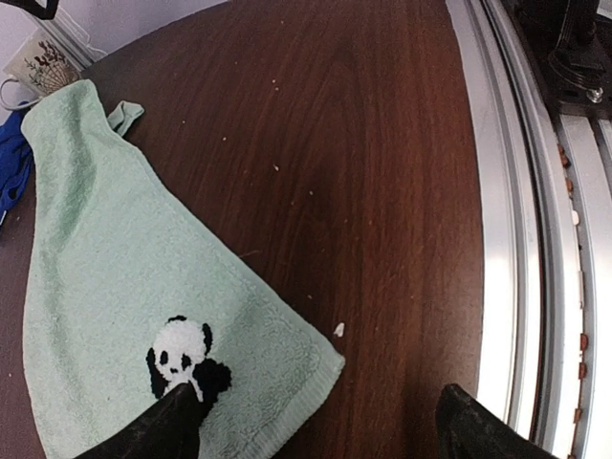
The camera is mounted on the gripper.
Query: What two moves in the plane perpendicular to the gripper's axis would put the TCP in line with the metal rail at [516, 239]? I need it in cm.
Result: 9.6 cm to the right, 3.1 cm up.
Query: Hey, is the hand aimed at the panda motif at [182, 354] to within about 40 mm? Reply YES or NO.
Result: NO.
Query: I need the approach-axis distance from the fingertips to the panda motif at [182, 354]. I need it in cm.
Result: 5.8 cm.
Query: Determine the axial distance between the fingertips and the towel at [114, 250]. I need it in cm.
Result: 12.7 cm.
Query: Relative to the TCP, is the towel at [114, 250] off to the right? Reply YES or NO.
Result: NO.
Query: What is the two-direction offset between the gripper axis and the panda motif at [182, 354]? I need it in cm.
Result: 7.6 cm to the left, 4.0 cm down.
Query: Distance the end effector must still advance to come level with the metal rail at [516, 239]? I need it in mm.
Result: 61 mm.
